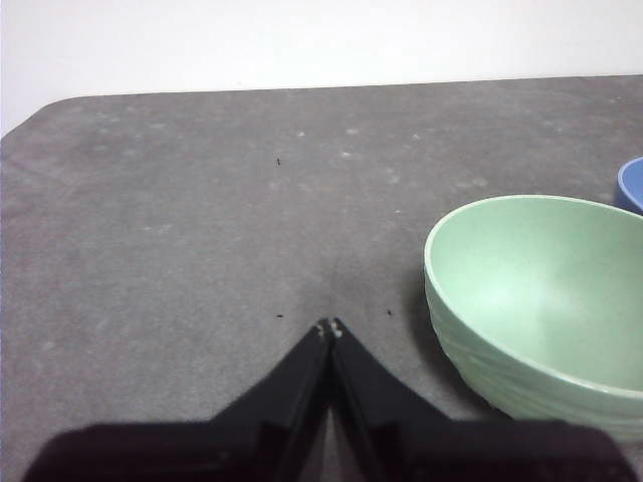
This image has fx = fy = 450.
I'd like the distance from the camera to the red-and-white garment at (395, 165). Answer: I can't spot any red-and-white garment.
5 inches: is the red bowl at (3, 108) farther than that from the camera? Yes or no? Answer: I'd need a view that shows the red bowl, and this one doesn't.
Do you have the green bowl in sight? Yes or no? Answer: Yes.
